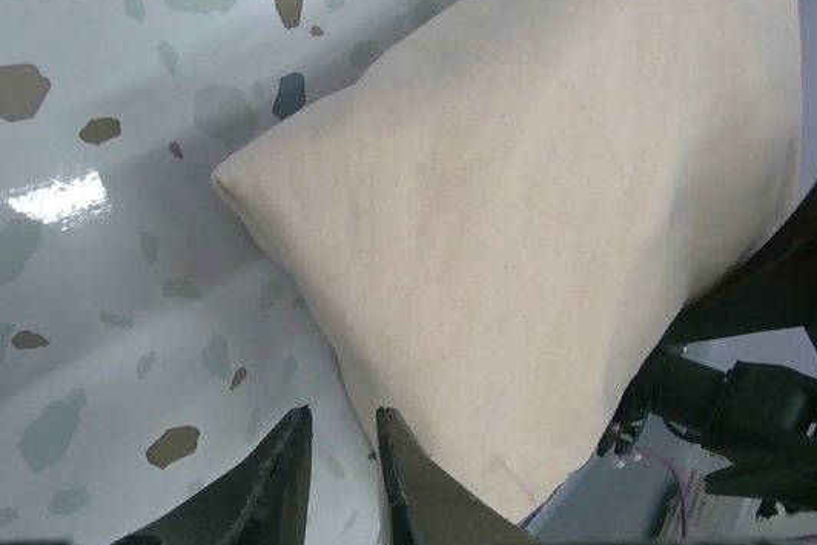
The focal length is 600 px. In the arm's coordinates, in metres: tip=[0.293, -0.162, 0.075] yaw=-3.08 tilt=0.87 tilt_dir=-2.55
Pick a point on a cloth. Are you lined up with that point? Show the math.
Cloth: pixel (493, 217)
Where the gripper would land if lowered vertically: (203, 329)
Offset right in the picture: about 0.072 m
Offset up in the picture: about 0.035 m
Picture right, in the arm's axes = (cos(yaw), sin(yaw)) = (cos(-3.08), sin(-3.08)) = (-0.998, -0.062)
Picture up, in the arm's axes = (-sin(yaw), cos(yaw)) = (0.062, -0.998)
Move = offset right * picture right + offset up * picture up = 0.072 * (-0.998, -0.062) + 0.035 * (0.062, -0.998) = (-0.070, -0.039) m
Goal = tip + move = (0.293, -0.162) + (-0.070, -0.039) = (0.223, -0.201) m
Length of the move = sqrt((-0.070)^2 + (-0.039)^2) = 0.080 m
Lined up (within 0.02 m)? 0.080 >= 0.02, so no
